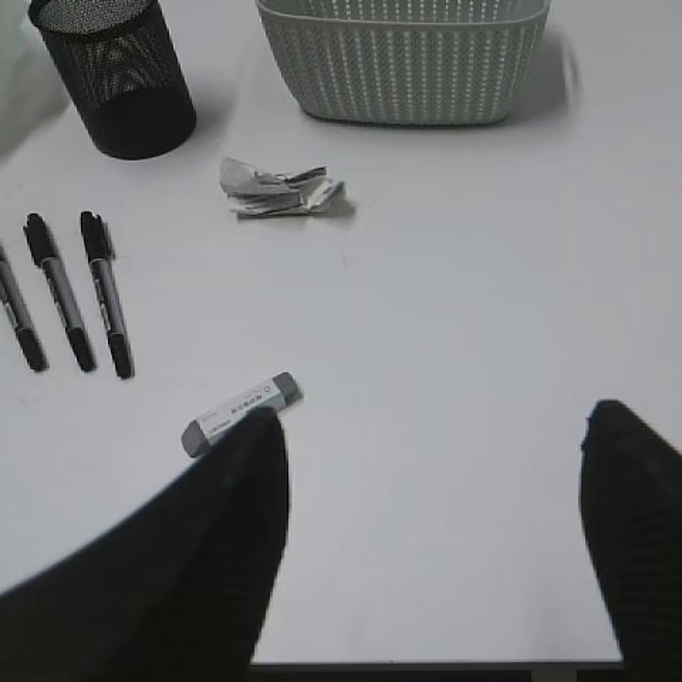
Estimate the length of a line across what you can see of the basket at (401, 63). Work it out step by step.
Actual size ≈ 17.5 cm
Opposite edges: (277, 62), (530, 62)
Size in the image = 530 - 277 = 253 px
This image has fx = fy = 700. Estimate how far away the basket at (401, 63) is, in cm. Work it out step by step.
Distance from the camera = focal length × actual size / size in the image = 700 × 17.5 / 253 = 48.4 cm
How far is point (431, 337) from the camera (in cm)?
40.7
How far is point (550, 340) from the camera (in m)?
0.406
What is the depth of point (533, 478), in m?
0.355
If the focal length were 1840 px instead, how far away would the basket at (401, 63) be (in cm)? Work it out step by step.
Distance from the camera = focal length × actual size / size in the image = 1840 × 17.5 / 253 = 127.3 cm
